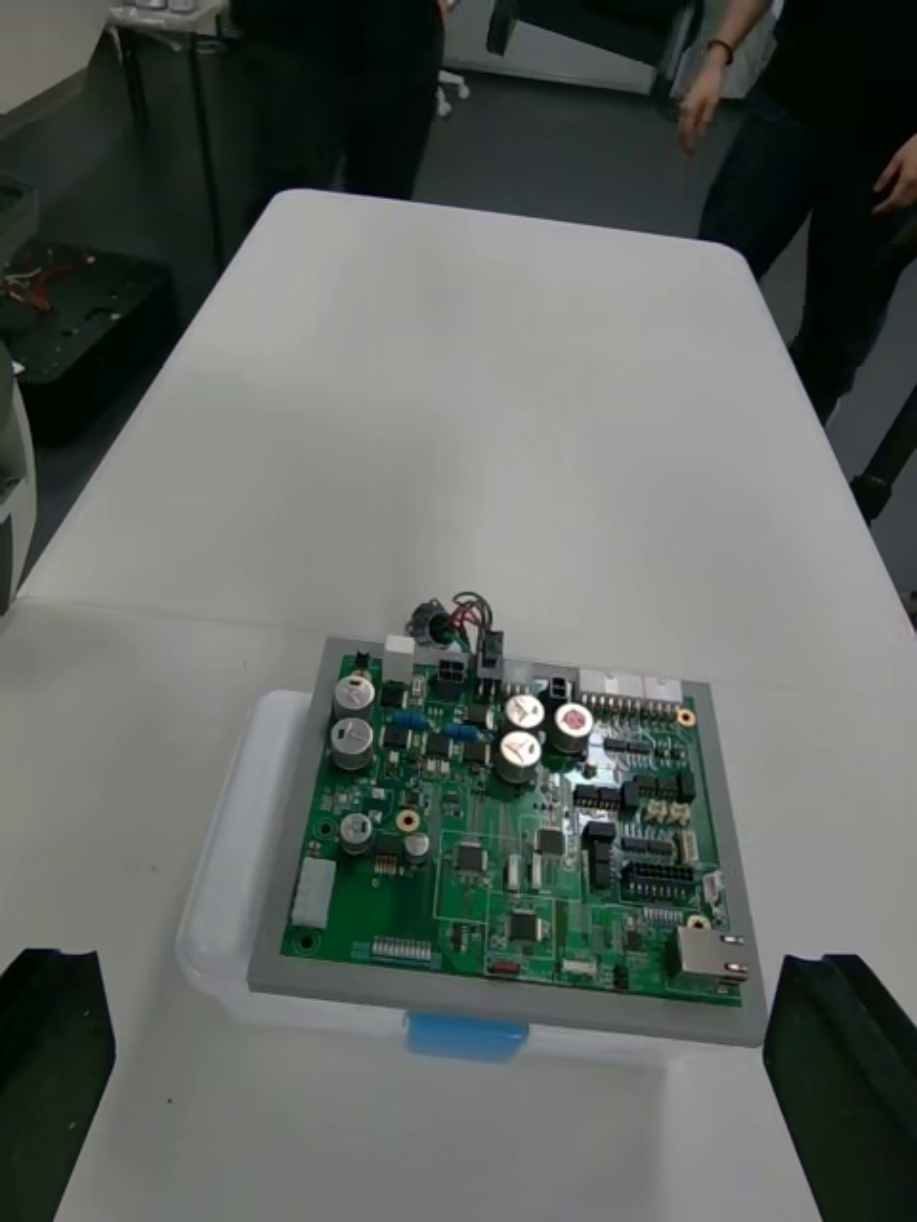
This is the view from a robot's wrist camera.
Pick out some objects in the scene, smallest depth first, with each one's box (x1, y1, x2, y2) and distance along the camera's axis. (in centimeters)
1. green circuit board: [283, 655, 741, 1006]; 30.1 cm
2. clear plastic container: [176, 691, 697, 1067]; 30.6 cm

